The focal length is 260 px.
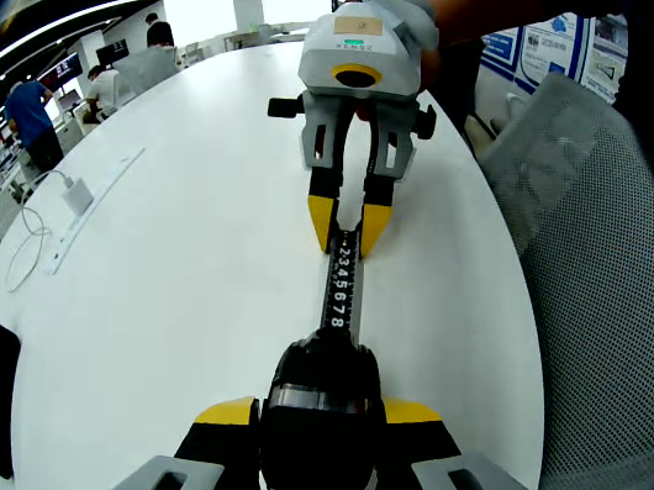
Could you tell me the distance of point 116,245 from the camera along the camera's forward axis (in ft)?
0.786

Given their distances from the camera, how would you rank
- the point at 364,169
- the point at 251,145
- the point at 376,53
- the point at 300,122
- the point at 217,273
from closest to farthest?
the point at 376,53, the point at 217,273, the point at 364,169, the point at 251,145, the point at 300,122

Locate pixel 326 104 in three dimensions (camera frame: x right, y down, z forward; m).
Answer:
(-0.001, -0.107, 0.178)

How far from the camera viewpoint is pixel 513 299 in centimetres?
18.7

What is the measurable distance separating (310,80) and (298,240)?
13.4 cm

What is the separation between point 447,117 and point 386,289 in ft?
1.313

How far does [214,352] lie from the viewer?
6.57 inches

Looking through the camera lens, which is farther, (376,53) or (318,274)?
(318,274)

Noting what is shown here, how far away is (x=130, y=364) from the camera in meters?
0.155

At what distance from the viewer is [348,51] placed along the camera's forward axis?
4.30 inches

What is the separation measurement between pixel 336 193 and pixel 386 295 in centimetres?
8.7

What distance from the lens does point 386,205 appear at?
0.618 ft

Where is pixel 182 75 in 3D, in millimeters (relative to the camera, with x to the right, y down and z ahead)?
(-679, -828, 921)

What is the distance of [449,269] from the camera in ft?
0.683

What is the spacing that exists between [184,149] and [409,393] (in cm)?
43.8

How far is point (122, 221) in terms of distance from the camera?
266mm

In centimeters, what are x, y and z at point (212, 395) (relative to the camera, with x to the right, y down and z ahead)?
(-7.9, 10.1, 14.6)

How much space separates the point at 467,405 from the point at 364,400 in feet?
0.387

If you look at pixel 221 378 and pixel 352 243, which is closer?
pixel 221 378

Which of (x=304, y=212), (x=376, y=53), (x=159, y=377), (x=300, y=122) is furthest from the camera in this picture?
(x=300, y=122)

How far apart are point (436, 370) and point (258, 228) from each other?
0.193m

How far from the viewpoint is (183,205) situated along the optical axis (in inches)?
10.70

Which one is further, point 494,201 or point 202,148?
point 202,148
